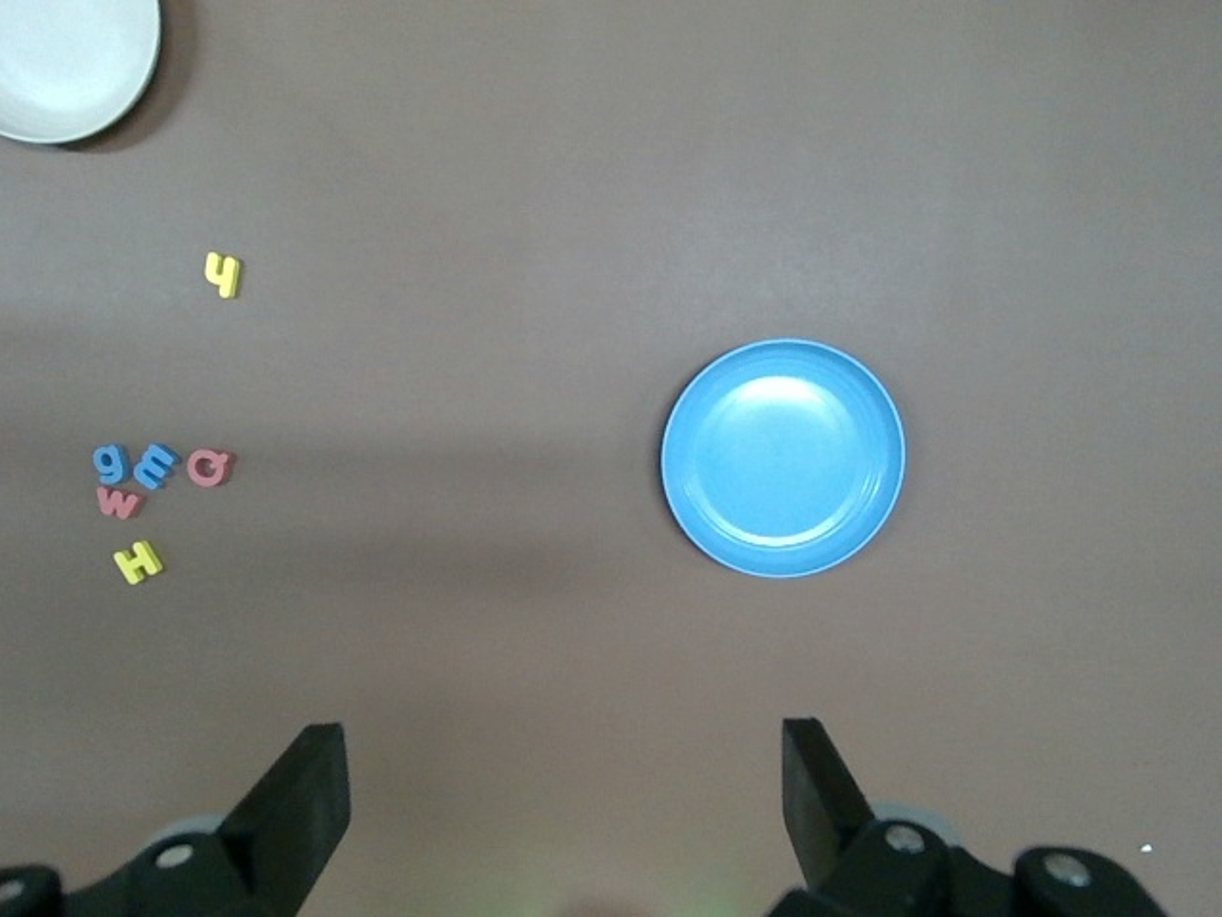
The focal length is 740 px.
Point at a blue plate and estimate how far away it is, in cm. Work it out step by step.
Location: (783, 444)
Opposite edges: (661, 458), (904, 458)
Size in pixels = 904 - 661 = 243 px
Real size ~ 19.6 cm
Distance = focal length * real size / size in pixels = 740 * 19.6 / 243 = 59.7 cm
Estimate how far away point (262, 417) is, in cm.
63.1
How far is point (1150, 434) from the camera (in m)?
0.605
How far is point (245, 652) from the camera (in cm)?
66.6
